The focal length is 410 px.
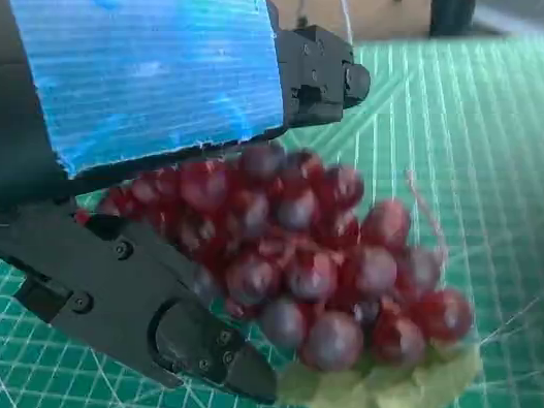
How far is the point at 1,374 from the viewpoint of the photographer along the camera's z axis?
0.167m

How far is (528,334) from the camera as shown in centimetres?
14.9

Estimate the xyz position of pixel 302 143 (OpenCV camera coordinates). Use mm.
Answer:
(19, -37, 246)

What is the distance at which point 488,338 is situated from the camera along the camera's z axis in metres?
0.150

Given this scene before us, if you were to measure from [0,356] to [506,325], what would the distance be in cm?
20.8

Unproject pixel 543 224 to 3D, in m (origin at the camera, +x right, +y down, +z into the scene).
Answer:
(0.128, 0.010, 0.183)

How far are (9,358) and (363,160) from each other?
195 mm

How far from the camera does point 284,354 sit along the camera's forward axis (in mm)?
149

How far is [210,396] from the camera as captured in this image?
0.148 meters

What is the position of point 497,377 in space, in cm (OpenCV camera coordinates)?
(8.1, 6.3, 14.0)

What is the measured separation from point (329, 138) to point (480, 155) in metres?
0.086

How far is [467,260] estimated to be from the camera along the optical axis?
0.576 feet

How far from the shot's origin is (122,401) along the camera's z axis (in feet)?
0.499

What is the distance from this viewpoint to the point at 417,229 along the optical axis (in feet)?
0.622

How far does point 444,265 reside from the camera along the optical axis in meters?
0.175
